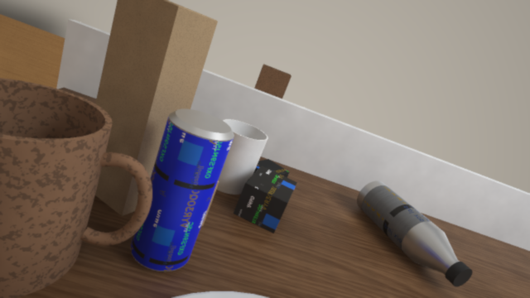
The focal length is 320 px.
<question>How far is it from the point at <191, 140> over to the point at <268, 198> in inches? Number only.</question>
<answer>6.9</answer>
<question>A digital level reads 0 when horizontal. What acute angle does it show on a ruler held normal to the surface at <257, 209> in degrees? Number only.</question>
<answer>0</answer>
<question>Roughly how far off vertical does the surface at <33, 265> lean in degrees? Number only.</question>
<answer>2</answer>
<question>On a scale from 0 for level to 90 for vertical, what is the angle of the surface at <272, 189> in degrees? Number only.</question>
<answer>1</answer>
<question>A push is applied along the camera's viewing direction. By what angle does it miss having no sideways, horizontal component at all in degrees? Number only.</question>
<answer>72</answer>
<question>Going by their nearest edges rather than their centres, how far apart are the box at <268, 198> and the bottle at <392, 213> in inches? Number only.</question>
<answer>6.1</answer>
